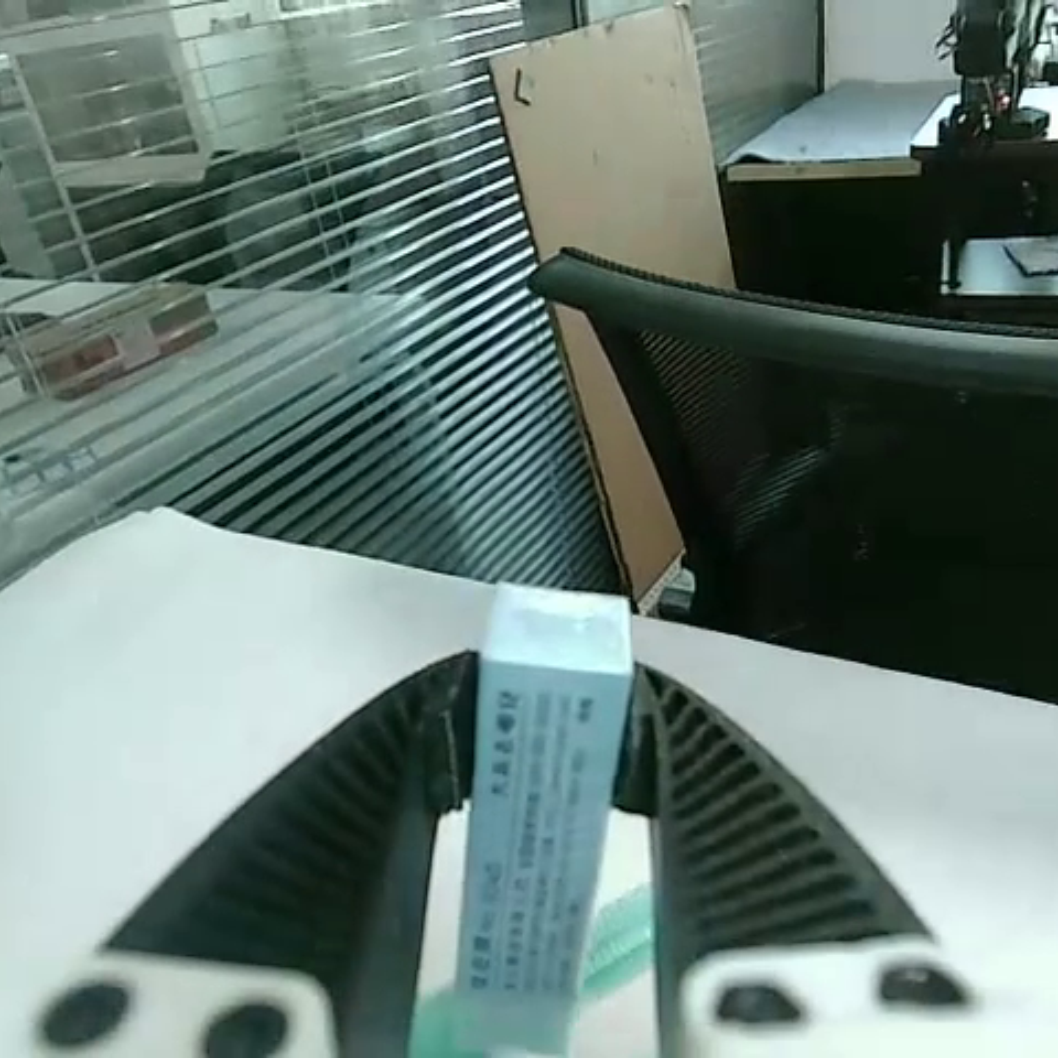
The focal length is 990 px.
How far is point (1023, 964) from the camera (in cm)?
35.2
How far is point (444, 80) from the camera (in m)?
1.02
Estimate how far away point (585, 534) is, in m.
1.35
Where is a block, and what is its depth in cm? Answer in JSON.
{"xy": [545, 827], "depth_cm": 13.5}
